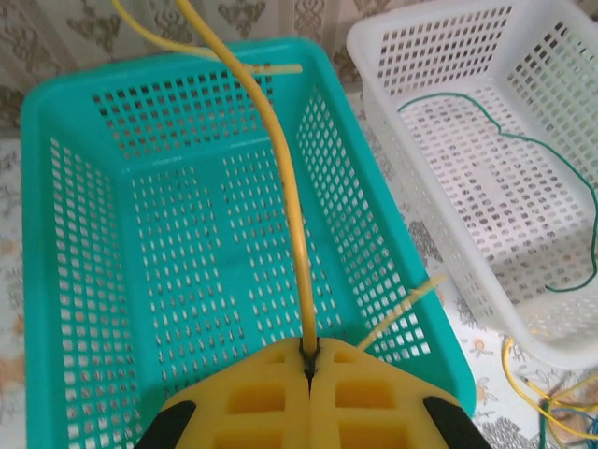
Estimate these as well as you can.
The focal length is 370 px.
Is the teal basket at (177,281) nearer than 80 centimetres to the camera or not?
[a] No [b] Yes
[b] Yes
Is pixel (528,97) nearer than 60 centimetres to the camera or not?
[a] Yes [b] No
[a] Yes
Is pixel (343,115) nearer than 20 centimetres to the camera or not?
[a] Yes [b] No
[b] No
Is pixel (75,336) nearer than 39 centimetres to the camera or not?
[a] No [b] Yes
[b] Yes
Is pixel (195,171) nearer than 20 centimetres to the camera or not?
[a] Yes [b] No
[b] No
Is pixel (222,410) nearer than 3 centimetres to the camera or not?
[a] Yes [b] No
[b] No
